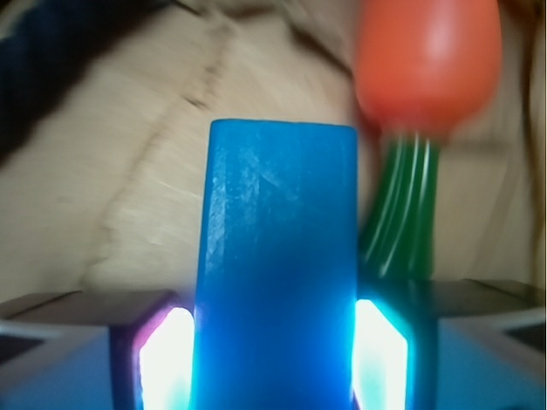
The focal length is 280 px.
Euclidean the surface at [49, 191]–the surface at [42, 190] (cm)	0.2
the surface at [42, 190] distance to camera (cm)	7.9
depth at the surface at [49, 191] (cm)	7.9
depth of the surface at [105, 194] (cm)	8.0
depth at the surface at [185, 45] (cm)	8.2
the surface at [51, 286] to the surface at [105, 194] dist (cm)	3.1
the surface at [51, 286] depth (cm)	7.6
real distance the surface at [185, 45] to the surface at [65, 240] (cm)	6.7
